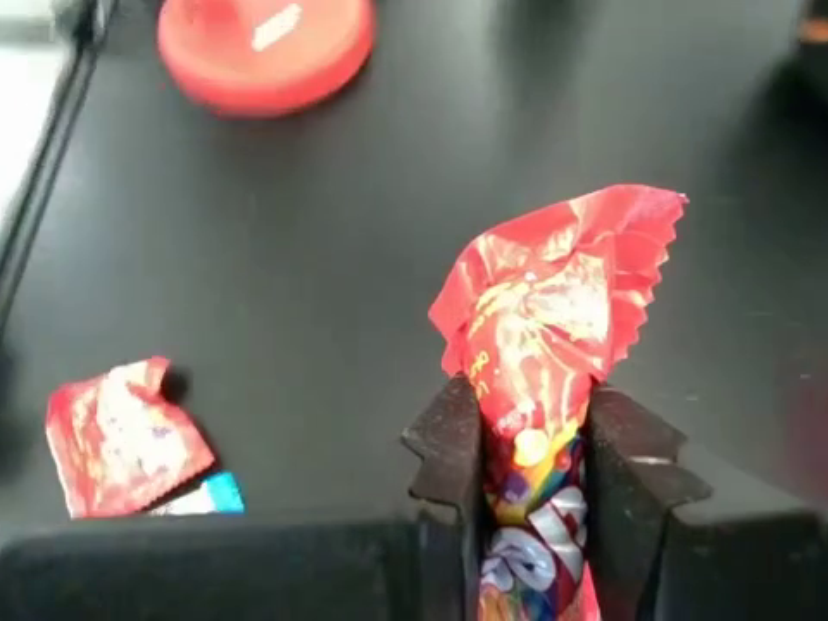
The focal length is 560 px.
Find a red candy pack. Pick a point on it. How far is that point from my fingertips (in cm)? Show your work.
Where the fingertips would meet: pixel (521, 402), depth: about 10.9 cm
Red candy pack: pixel (130, 449), depth: about 27.0 cm
Ahead = object depth - fingertip depth = 27.0 - 10.9 = 16.1 cm
Right of the fingertips: about -17.4 cm
Down from the fingertips: about 5.0 cm
Distance = sqrt(ahead^2 + right^2 + down^2) = sqrt(16.1^2 + (-17.4)^2 + 5.0^2) = 24.2 cm
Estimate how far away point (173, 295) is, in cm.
31.9
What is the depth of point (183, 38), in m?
0.369
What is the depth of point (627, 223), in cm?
10.3
